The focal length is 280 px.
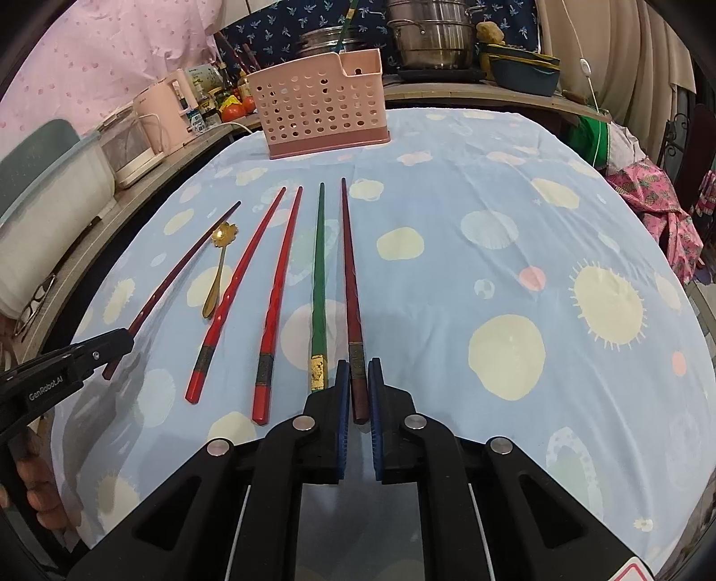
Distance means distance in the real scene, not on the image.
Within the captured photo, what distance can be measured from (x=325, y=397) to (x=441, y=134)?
1.261 feet

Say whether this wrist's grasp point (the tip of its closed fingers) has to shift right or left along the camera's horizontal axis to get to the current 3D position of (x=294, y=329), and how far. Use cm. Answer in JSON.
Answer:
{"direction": "left", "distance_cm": 4.0}

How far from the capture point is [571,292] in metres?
0.139

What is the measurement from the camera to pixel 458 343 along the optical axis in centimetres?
13.6

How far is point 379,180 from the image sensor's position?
0.256m

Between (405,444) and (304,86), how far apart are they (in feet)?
1.293

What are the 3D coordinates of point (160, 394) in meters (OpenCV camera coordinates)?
(-0.135, 0.064, 0.144)

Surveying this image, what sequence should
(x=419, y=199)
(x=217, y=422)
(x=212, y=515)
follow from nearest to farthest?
(x=212, y=515) → (x=217, y=422) → (x=419, y=199)

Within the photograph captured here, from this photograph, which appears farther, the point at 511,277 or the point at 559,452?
the point at 511,277

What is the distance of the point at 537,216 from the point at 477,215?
5.6cm

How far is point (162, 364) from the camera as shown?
16.0 centimetres

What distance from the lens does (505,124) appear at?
0.361 metres

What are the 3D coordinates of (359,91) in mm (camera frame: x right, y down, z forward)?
(0, -273, 287)

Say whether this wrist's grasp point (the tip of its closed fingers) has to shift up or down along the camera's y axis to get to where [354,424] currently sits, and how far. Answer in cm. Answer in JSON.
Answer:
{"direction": "down", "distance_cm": 2.1}

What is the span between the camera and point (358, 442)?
114 mm

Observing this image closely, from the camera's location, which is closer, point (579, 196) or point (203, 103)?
point (579, 196)

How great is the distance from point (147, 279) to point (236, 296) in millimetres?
146

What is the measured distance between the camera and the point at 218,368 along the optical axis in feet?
0.495

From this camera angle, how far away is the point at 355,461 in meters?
0.108

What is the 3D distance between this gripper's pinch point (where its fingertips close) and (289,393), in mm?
40

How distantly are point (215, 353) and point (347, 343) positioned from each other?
0.087 metres

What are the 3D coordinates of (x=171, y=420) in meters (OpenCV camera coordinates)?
(-0.117, 0.075, 0.131)

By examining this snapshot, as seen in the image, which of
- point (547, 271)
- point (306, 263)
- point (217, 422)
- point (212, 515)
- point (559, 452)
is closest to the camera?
point (212, 515)

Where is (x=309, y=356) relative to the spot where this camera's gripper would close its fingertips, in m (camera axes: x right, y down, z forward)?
(-0.029, -0.006, 0.019)

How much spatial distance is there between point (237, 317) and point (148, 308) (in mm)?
87

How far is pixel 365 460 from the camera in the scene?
108 mm

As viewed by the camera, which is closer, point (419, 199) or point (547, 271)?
point (547, 271)
